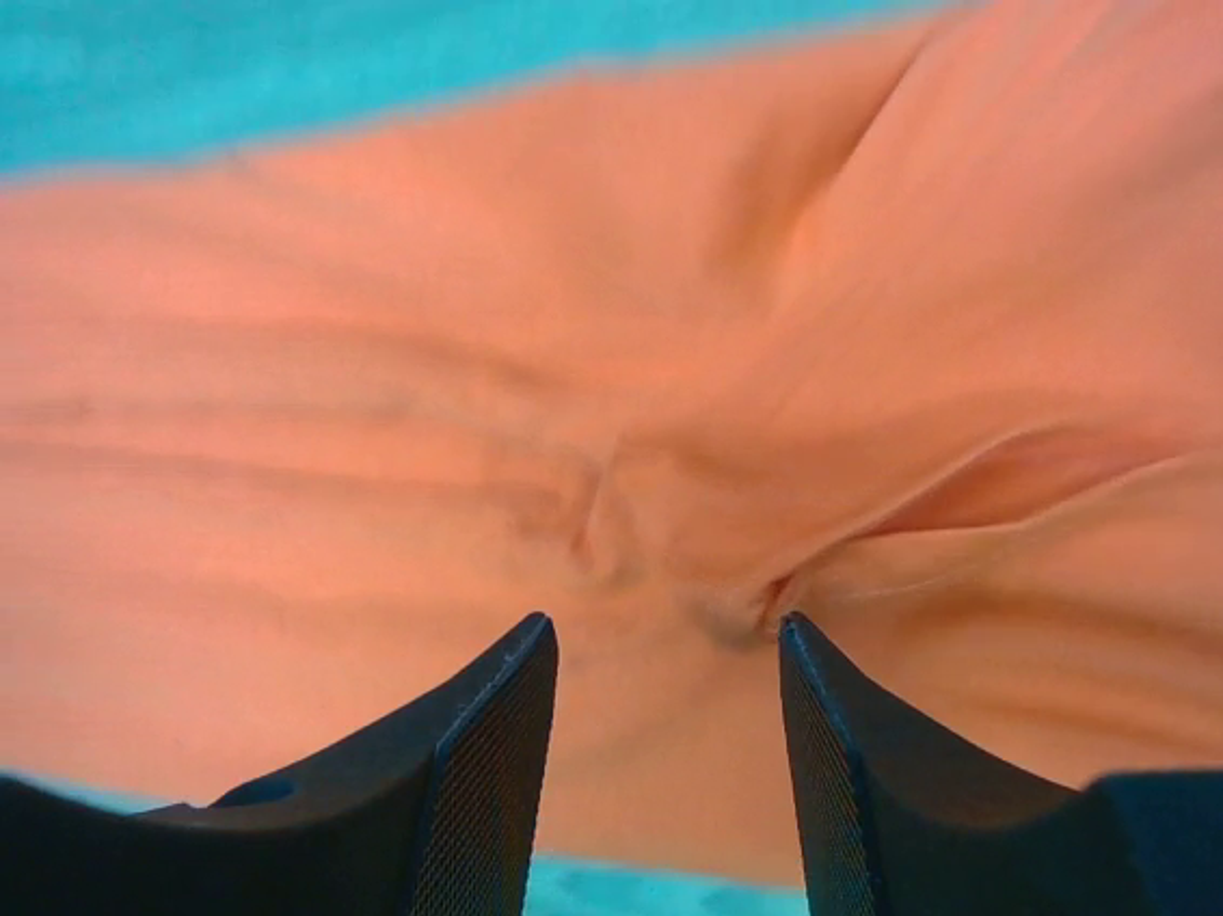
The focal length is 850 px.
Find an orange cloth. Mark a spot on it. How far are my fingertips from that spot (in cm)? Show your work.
Where the fingertips would meet: at (662, 635), depth ≈ 14.9 cm
Orange cloth: at (953, 333), depth ≈ 20.3 cm
Ahead = object depth - fingertip depth = 20.3 - 14.9 = 5.4 cm
Right of the fingertips ≈ 6.8 cm
Down from the fingertips ≈ -6.5 cm
Distance = √(ahead² + right² + down²) = √(5.4² + 6.8² + (-6.5)²) = 10.8 cm
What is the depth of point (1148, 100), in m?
0.186
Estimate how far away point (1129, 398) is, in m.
0.193
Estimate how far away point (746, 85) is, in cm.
21.3
